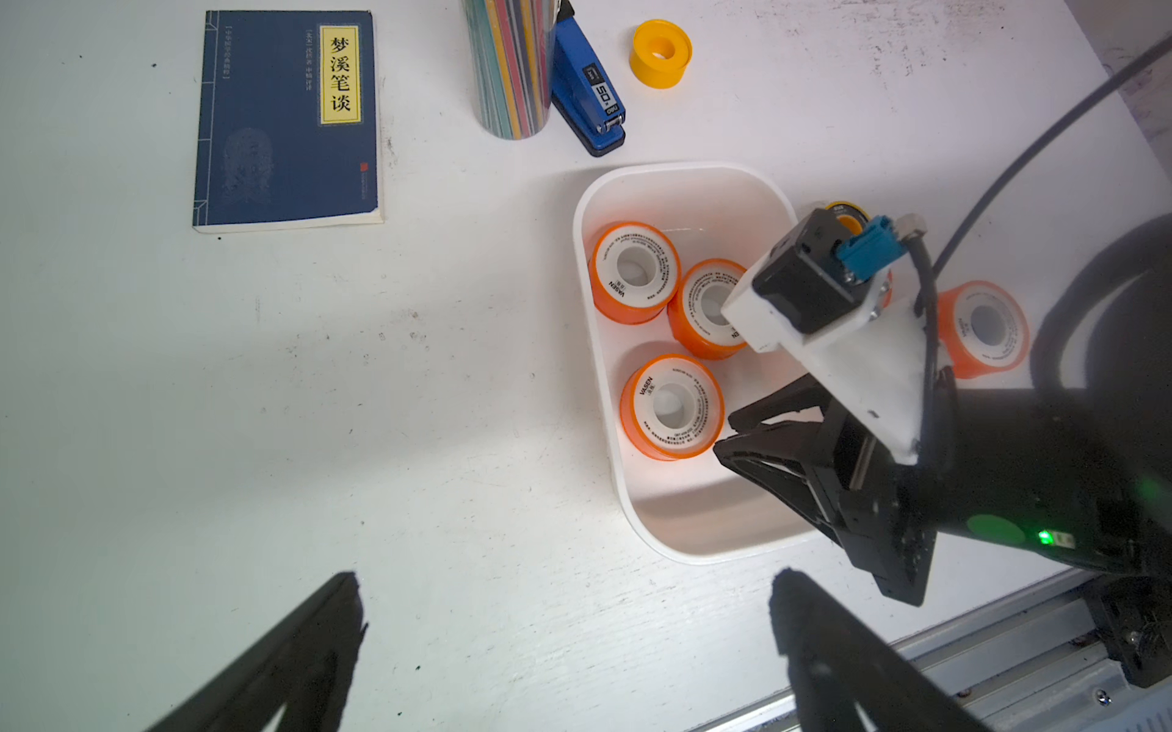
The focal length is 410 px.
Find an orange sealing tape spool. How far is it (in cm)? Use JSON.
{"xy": [632, 260], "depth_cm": 31.7}
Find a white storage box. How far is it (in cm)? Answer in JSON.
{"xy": [698, 512], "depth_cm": 30.0}
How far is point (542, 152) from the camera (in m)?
0.353
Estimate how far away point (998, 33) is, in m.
0.470
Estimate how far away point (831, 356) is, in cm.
15.1
